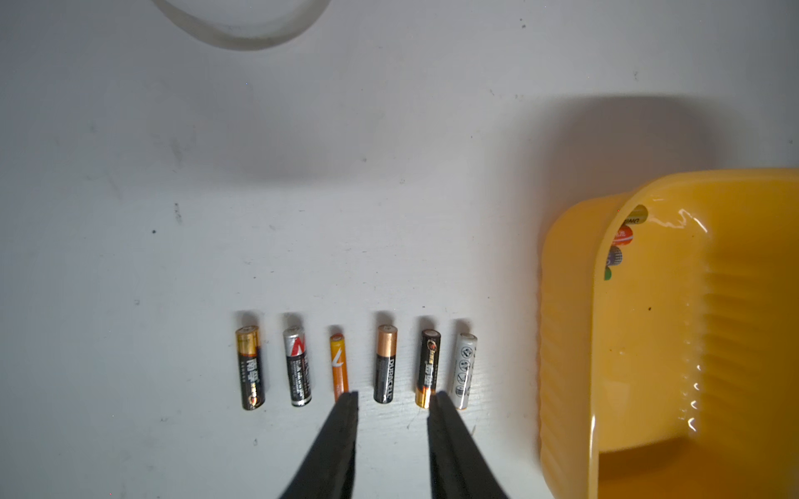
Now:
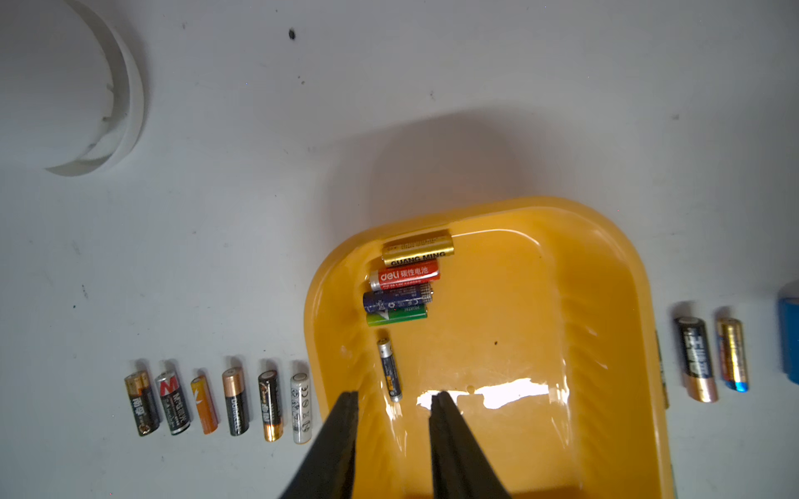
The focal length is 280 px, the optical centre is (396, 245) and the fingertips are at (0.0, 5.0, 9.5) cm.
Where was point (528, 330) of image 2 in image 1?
[675, 299]
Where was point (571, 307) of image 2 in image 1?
[717, 281]
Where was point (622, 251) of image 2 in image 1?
out of view
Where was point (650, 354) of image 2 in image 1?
out of view
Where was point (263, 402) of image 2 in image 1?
[427, 363]
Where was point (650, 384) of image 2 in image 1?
out of view
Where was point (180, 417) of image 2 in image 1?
[308, 384]
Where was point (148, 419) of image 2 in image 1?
[258, 387]
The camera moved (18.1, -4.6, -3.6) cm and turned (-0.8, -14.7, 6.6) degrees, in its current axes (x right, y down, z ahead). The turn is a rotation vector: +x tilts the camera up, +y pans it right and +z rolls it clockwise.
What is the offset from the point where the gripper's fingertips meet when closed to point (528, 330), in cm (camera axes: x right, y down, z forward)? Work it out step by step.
In image 1: (675, 299)
Lens distortion: small
Without the rotation = (675, 299) rotated by (0.8, 14.7, -6.6) degrees = (879, 265)
Disparity in x = 879 - 528 = 351 px
Pixels from centre = 879 - 396 = 483 px
Depth = (focal length * move right - pixels from centre * move ahead) / disparity = (280 * 18.1 - 483 * (-3.6)) / 351 = (5068 - (-1738.8)) / 351 = 6806.8 / 351 = 19.4 cm
Right of the camera ≈ 9.2 cm
Down from the camera ≈ 5.5 cm
Offset = (right, down, depth) - fingertips = (9.2, 5.5, 19.4) - (0.0, 5.0, 9.5) = (9.2, 0.5, 9.9) cm
Between the fingers? no
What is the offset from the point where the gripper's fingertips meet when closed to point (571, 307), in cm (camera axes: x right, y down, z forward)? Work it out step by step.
In image 1: (717, 281)
Lens distortion: small
Without the rotation = (717, 281) rotated by (0.8, 14.7, -6.6) degrees = (963, 233)
Disparity in x = 963 - 571 = 392 px
Pixels from centre = 963 - 396 = 567 px
Depth = (focal length * move right - pixels from centre * move ahead) / disparity = (280 * 18.1 - 567 * (-3.6)) / 392 = (5068 - (-2041.2)) / 392 = 7109.2 / 392 = 18.1 cm
Right of the camera ≈ 11.3 cm
Down from the camera ≈ 3.8 cm
Offset = (right, down, depth) - fingertips = (11.3, 3.8, 18.1) - (0.0, 5.0, 9.5) = (11.3, -1.2, 8.6) cm
Between the fingers? no
